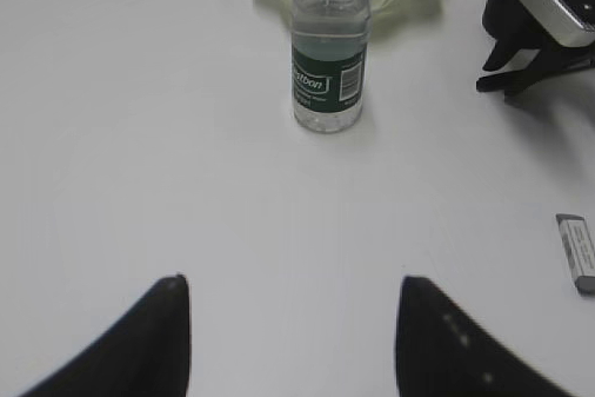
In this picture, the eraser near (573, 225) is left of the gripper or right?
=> right
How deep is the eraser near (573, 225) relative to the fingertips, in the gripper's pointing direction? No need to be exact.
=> 0.26 m
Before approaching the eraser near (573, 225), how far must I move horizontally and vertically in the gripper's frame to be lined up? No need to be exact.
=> right by 0.20 m, down by 0.11 m
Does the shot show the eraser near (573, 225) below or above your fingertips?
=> above
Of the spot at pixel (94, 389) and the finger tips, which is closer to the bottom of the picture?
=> the spot at pixel (94, 389)
